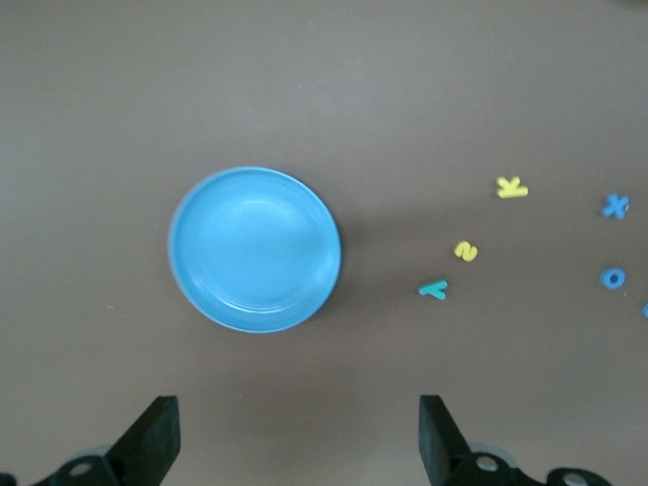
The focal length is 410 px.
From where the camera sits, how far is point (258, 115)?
18.27 inches

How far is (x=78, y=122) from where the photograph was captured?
1.544 feet

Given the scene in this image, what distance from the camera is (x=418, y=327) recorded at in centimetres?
51.4

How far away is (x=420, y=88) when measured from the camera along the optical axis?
1.490ft

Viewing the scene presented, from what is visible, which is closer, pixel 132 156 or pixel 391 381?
pixel 132 156

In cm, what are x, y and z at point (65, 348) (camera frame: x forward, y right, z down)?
(53.3, -34.1, 14.0)

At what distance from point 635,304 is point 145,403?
65.0 cm

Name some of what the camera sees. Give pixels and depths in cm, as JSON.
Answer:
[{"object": "blue plate", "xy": [255, 249], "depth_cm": 49.1}]

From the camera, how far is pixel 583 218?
0.480 m

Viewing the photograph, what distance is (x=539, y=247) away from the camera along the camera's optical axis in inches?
19.26

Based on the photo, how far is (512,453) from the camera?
55.1 cm

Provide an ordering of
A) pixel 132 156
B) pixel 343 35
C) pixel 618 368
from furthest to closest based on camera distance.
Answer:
pixel 618 368 > pixel 132 156 > pixel 343 35

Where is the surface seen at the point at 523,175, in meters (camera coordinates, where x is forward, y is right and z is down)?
(0.471, 0.231, -0.079)

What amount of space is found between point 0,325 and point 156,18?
434 mm

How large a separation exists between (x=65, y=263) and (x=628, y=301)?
2.314 feet

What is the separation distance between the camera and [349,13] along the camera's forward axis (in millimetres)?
440

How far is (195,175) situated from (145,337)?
0.222 metres

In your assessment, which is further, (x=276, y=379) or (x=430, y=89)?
(x=276, y=379)
